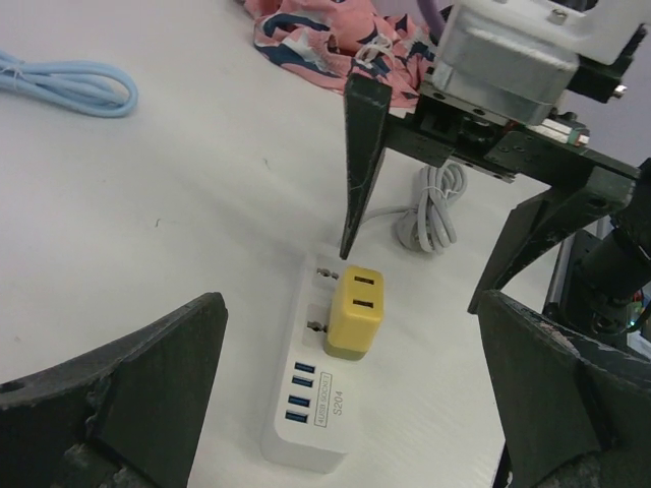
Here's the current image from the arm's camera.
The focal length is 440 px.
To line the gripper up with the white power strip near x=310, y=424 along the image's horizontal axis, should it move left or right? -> left
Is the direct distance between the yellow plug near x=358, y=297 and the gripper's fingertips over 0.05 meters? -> Yes
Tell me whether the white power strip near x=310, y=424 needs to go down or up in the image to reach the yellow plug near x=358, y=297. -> up
